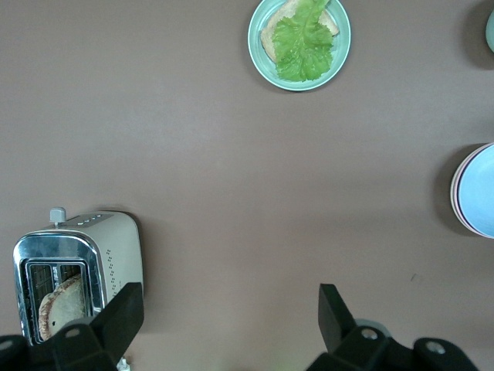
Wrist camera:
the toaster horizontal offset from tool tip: 25.3 cm left.
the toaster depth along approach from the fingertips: 33.9 cm.
